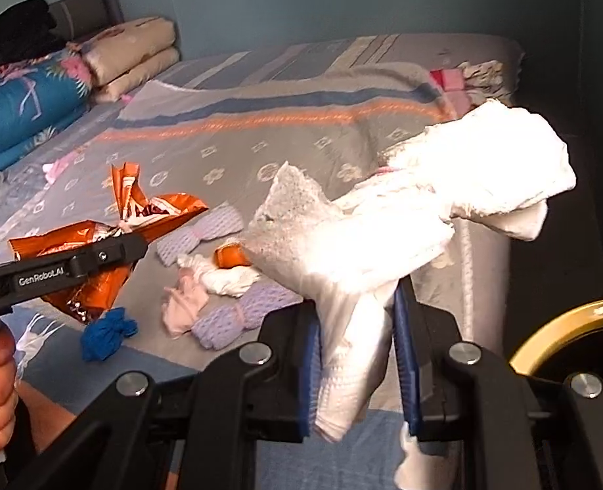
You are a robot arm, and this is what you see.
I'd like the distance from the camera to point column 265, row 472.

34.2 centimeters

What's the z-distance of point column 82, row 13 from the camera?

194.0 centimeters

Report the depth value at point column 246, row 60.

172.0 centimeters

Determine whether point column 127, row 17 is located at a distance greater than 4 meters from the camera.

no

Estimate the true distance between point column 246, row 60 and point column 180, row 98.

65.0 centimeters

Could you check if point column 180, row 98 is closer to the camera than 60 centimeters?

no

